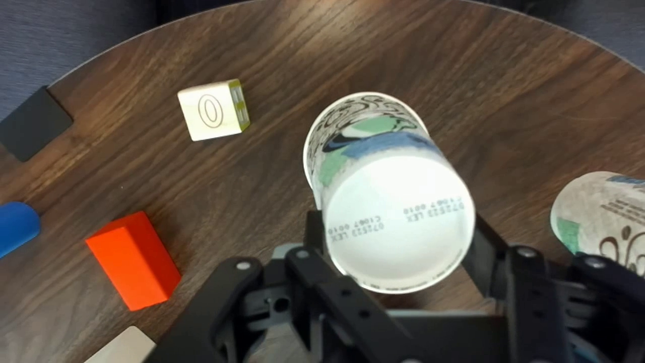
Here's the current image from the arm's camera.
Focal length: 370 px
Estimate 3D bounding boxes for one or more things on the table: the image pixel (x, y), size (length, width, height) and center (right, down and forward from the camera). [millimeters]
1. white block: [213, 110]; [34, 30, 29]; [-63, -45, 229] mm
2. orange block: [129, 249]; [61, 33, 29]; [-128, 52, 260] mm

